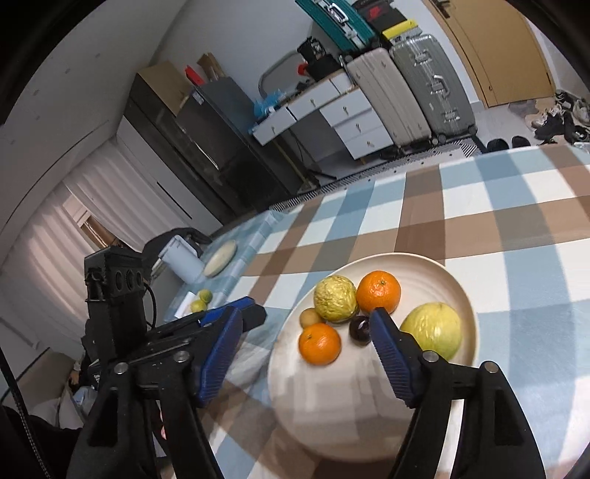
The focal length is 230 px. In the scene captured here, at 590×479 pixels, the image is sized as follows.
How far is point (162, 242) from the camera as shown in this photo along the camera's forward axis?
5.591 ft

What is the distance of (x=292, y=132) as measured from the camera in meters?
2.003

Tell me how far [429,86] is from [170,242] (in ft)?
5.770

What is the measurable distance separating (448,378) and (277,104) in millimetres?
2029

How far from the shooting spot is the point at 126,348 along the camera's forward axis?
126 millimetres

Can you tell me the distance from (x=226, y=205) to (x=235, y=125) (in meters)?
1.160

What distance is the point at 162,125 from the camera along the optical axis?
1908 mm

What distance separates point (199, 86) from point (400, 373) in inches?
89.98

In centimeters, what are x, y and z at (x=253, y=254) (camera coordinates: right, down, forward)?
(-20.0, -0.3, 85.5)

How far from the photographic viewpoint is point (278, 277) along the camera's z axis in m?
0.384

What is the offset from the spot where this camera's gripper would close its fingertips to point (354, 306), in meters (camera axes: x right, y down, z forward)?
(0.046, 0.013, 0.079)

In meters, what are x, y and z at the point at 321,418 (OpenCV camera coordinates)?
(0.014, 0.145, 0.163)

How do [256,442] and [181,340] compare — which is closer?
[181,340]

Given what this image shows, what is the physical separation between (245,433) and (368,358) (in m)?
0.168

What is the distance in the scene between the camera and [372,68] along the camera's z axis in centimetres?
102.1

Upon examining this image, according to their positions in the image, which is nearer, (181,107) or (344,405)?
(344,405)

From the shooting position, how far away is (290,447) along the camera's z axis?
156 mm

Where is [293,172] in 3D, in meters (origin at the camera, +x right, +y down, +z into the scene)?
(-0.117, -0.802, 2.111)

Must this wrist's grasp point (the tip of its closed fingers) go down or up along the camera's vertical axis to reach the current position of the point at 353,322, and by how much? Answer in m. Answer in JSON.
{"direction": "down", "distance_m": 0.026}

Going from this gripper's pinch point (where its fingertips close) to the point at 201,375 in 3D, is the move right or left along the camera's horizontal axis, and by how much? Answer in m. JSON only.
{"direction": "left", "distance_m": 0.039}

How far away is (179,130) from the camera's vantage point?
1932 millimetres

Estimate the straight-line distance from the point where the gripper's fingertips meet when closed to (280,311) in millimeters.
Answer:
196

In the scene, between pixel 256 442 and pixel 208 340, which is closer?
pixel 208 340

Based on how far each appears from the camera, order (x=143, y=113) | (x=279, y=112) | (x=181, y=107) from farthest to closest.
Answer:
(x=143, y=113)
(x=181, y=107)
(x=279, y=112)

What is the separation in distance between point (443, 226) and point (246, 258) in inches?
28.03

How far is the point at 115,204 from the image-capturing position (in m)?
2.391

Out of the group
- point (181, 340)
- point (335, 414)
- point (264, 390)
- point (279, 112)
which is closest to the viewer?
point (181, 340)
